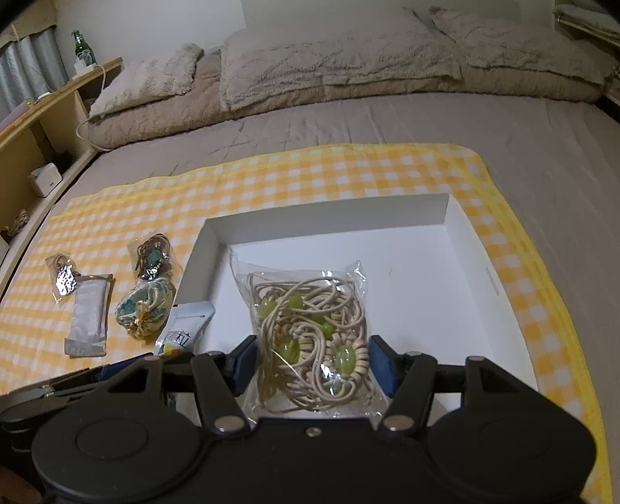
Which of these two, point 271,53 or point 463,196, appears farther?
point 271,53

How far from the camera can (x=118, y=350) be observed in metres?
0.297

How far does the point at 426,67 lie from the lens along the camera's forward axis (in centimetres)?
62.7

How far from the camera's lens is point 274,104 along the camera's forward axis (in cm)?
69.5

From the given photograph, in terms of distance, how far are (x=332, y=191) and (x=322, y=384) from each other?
34.4 cm

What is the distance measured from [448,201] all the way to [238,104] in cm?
63.6

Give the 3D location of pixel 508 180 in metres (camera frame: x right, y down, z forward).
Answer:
(0.330, -0.153, 0.400)

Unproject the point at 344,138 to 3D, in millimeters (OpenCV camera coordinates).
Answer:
(54, -260, 533)

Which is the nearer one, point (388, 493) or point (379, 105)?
point (388, 493)

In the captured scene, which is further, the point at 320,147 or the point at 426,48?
the point at 426,48

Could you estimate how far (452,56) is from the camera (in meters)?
0.616

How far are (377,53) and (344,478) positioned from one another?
891 mm

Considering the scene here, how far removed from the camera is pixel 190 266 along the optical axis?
305mm

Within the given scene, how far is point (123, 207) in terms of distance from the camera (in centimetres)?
50.1

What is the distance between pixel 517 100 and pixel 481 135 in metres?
0.386

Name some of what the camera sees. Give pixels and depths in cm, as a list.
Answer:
- yellow-and-white checked cloth [310, 175]: 46.0 cm
- folded quilt [163, 113]: 68.8 cm
- shallow white box [492, 271]: 24.4 cm
- bed [426, 120]: 55.7 cm

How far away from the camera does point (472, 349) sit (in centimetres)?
24.5

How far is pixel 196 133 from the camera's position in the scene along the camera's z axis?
693mm
